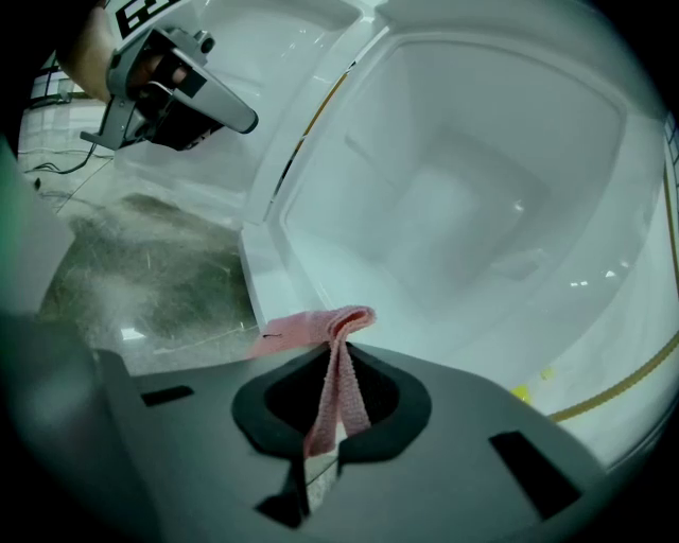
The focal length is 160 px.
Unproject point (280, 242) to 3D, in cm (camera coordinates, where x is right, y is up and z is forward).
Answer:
(-7.8, 3.3, 20.4)

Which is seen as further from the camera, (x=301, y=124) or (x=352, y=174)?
(x=352, y=174)

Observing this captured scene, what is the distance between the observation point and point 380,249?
0.925ft

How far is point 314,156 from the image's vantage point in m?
0.170

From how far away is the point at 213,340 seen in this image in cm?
13.0

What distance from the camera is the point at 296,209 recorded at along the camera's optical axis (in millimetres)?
213

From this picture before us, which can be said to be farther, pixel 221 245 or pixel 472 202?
pixel 221 245

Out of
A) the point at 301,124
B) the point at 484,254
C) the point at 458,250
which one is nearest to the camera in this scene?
the point at 301,124

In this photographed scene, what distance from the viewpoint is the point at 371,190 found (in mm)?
236

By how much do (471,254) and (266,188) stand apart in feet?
0.964

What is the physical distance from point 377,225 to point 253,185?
0.210 metres

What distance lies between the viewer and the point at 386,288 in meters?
0.242

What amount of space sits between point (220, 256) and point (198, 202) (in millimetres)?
100

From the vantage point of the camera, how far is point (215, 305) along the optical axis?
0.513 ft

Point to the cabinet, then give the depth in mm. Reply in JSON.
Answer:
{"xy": [467, 202], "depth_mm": 184}

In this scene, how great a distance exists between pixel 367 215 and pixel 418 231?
0.088 m

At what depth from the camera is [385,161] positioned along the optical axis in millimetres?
209

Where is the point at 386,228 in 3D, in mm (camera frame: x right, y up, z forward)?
(85, 69, 275)
